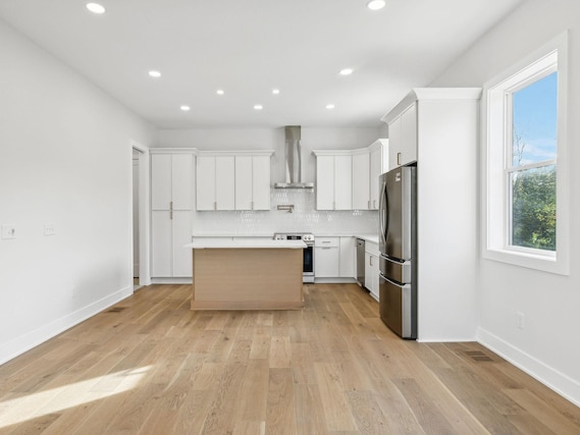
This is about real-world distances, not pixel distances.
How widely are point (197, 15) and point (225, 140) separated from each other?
12.5 ft

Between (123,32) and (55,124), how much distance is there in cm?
125

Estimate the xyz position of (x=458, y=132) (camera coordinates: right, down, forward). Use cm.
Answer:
(155, -78, 338)

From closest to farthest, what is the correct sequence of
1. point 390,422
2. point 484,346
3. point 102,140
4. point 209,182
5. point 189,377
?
point 390,422
point 189,377
point 484,346
point 102,140
point 209,182

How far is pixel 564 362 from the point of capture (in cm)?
241

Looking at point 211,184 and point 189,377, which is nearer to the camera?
point 189,377

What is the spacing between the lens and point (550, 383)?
2500mm

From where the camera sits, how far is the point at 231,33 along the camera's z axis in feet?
10.3

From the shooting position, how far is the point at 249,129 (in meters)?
6.63

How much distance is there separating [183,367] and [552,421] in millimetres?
2421

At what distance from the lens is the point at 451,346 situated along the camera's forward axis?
3281 millimetres

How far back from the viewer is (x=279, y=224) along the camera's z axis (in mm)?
6658

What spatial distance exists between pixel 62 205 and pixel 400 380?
11.8 feet

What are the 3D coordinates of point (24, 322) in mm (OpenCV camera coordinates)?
(-2346, 928, 3095)

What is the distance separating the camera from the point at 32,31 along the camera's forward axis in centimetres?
304

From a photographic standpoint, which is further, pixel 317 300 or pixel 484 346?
pixel 317 300

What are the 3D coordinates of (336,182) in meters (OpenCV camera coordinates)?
(0.82, -0.61, 6.34)

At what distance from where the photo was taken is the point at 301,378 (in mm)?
2614

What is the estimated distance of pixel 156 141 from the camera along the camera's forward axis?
6.54 metres

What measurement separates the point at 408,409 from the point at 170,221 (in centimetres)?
488

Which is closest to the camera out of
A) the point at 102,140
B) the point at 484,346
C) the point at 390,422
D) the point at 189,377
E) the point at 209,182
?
the point at 390,422

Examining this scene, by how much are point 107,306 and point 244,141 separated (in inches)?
143

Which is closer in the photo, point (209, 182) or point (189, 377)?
point (189, 377)
